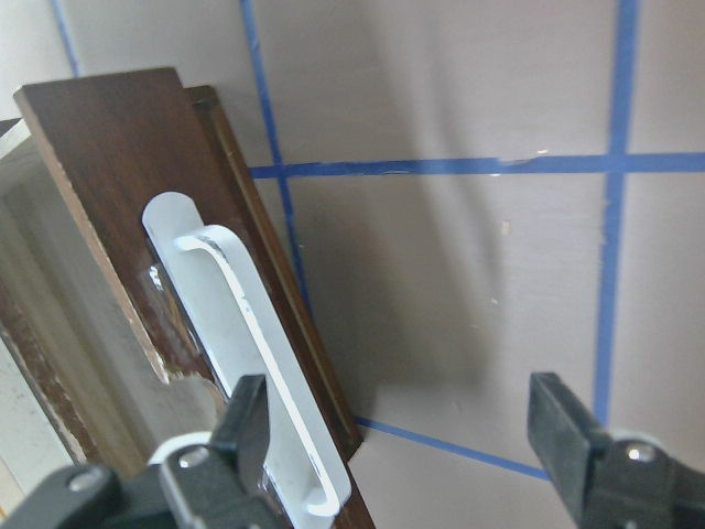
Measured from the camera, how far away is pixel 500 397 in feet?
1.235

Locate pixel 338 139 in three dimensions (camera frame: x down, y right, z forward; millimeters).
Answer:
(-85, -16, 357)

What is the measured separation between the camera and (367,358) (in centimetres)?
43.1

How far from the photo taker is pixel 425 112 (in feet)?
1.035

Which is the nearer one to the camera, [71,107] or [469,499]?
[71,107]

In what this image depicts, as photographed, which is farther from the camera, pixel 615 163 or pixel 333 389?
pixel 333 389

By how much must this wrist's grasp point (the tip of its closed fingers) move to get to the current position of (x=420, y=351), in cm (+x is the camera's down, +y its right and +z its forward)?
(3.0, 3.4, 24.0)

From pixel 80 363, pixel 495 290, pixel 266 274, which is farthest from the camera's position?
pixel 266 274

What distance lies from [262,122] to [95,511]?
333mm

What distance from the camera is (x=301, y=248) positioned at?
0.416m

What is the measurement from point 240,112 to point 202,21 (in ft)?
0.229

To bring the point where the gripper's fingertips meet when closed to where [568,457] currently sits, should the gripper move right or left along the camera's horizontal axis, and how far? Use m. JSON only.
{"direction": "right", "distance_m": 0.036}

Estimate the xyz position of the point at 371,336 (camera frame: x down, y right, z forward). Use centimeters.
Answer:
(6.0, 0.8, 41.9)

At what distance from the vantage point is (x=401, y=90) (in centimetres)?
31.8

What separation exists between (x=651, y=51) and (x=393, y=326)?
247 millimetres

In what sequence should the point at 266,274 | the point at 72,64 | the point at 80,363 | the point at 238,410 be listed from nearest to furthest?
the point at 238,410
the point at 80,363
the point at 266,274
the point at 72,64

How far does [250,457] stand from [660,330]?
0.858ft

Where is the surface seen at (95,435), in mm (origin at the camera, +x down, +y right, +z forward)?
(100, -154, 297)

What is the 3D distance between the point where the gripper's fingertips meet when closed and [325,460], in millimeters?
116

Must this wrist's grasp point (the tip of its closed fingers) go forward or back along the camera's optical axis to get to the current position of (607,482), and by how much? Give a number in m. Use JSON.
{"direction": "back", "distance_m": 0.066}

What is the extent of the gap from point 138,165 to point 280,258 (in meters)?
0.194

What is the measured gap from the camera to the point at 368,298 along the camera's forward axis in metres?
0.404

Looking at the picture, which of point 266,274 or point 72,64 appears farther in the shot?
point 72,64

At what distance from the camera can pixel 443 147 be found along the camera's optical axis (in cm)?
31.9

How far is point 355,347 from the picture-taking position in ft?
1.421

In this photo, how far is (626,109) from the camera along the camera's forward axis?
25.8 cm

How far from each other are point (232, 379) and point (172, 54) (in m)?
0.288
